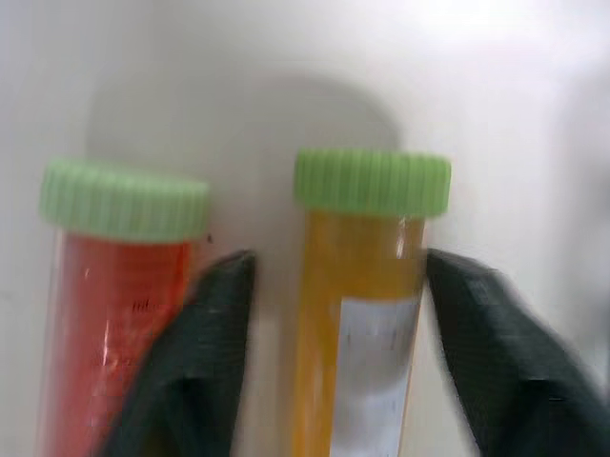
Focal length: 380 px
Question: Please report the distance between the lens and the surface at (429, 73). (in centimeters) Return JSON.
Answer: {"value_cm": 9.9}

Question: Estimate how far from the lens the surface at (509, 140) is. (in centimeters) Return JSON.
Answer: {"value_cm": 10.2}

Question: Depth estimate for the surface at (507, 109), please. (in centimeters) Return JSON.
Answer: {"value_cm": 10.1}

